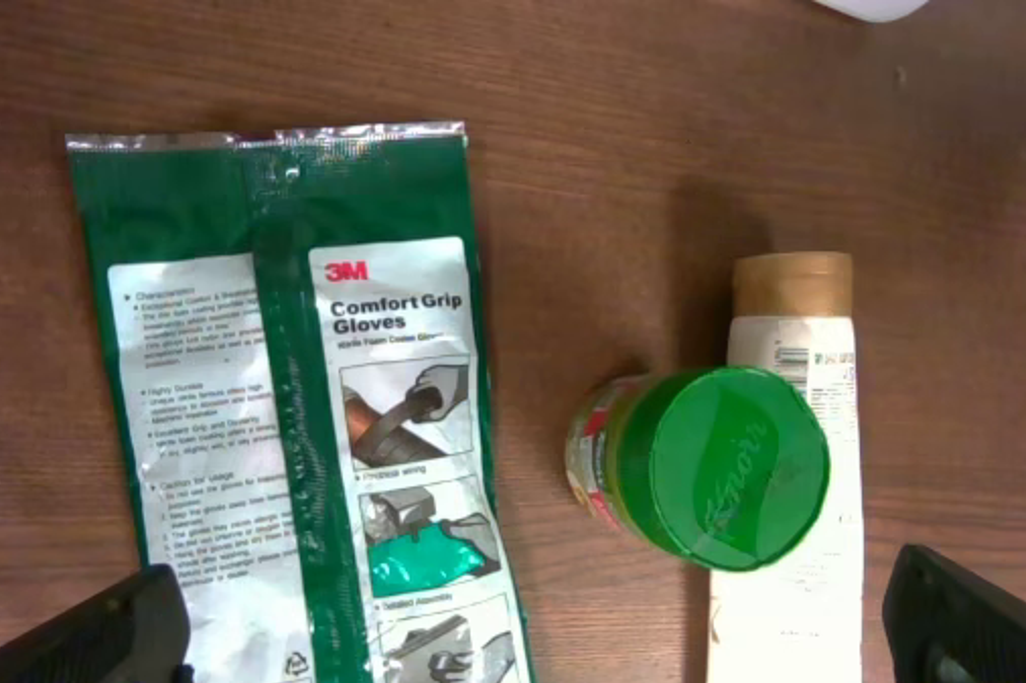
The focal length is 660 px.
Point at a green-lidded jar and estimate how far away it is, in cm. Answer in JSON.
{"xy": [696, 454], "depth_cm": 20.5}
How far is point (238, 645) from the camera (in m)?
0.235
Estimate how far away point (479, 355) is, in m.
0.265
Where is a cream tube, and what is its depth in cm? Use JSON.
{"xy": [787, 606], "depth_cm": 27.4}
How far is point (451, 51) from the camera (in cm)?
28.3
